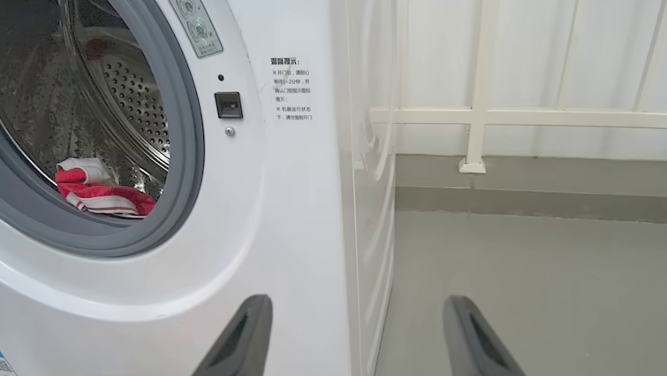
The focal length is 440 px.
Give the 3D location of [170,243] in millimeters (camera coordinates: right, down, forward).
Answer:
(-173, 60, 462)

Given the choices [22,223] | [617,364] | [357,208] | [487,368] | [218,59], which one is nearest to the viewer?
[487,368]

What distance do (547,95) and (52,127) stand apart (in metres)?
1.083

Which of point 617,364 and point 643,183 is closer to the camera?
point 617,364

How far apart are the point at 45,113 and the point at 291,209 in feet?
1.434

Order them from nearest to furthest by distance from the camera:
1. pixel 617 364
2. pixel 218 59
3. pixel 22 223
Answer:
pixel 218 59, pixel 22 223, pixel 617 364

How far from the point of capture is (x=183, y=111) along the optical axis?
388mm

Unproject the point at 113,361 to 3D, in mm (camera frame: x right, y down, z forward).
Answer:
(-284, 223, 542)

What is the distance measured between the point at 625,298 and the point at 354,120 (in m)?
0.712

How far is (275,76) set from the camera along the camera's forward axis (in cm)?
34.2

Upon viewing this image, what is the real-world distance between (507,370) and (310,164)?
29.8 cm

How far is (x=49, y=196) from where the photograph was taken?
0.532 metres

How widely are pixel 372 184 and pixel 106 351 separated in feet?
1.300

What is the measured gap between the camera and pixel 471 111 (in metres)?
1.125

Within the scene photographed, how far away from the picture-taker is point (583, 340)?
694mm

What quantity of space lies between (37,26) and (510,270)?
91.6 centimetres

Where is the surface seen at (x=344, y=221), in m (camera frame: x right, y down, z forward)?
(0.010, 0.031, 0.388)

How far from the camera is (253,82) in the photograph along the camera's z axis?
36.4 centimetres

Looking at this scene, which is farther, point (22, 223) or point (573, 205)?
point (573, 205)

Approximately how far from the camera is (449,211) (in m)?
1.153

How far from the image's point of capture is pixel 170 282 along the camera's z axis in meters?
0.482

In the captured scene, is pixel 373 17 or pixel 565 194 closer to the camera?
pixel 373 17

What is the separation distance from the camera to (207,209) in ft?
1.414
